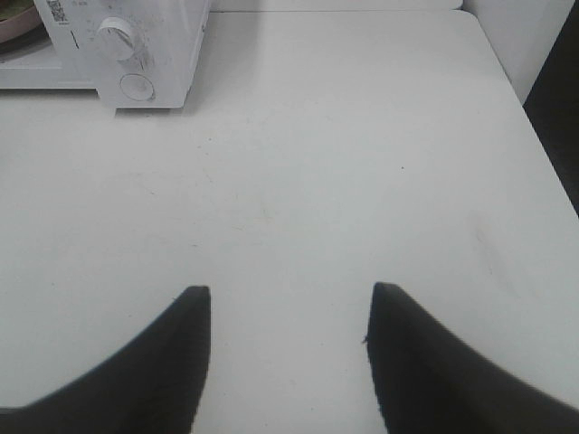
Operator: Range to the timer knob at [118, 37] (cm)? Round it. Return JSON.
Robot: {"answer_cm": 43}
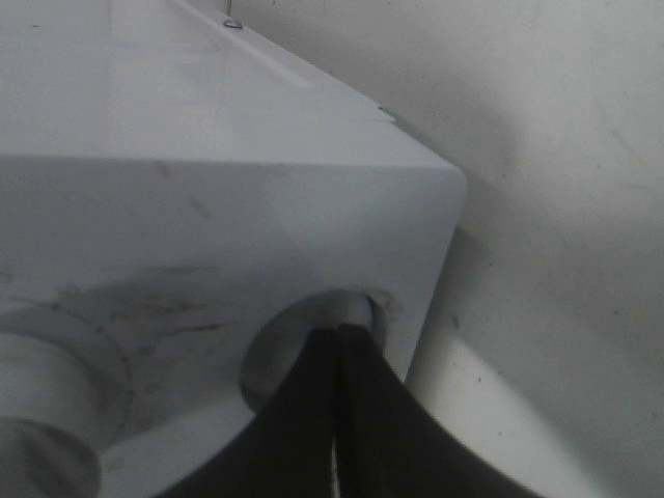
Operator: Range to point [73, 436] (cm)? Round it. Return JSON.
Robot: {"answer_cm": 8}
